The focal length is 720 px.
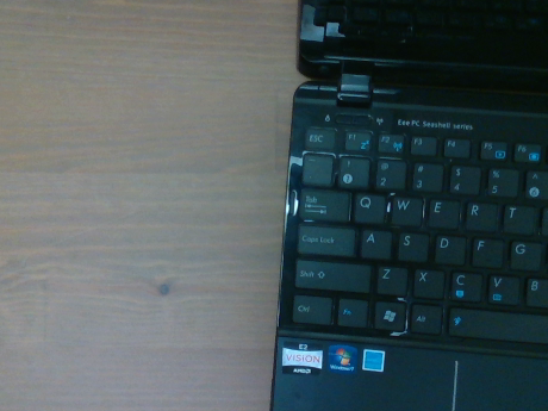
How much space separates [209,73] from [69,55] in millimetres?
66

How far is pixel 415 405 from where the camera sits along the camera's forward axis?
294mm

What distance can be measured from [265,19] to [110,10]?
0.241ft

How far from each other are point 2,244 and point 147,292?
0.071 m

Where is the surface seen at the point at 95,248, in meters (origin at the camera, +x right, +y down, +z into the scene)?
(-0.083, 0.020, 0.339)

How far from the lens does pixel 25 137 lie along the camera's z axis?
34.0cm

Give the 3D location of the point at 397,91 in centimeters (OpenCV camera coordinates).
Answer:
(5.2, -4.8, 30.2)

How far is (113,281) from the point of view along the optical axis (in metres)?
0.338

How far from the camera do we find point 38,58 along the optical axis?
34.1cm

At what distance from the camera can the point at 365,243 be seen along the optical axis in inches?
11.67

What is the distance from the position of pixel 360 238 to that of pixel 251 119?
0.272 feet

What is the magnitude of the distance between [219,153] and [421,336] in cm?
12.3

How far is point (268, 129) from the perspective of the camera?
33.9cm

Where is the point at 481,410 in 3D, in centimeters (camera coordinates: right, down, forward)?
(8.3, 8.2, 29.3)

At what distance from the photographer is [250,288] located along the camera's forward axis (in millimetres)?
338

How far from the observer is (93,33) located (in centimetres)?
34.1

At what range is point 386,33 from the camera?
0.303 m

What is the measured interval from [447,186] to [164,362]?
152mm
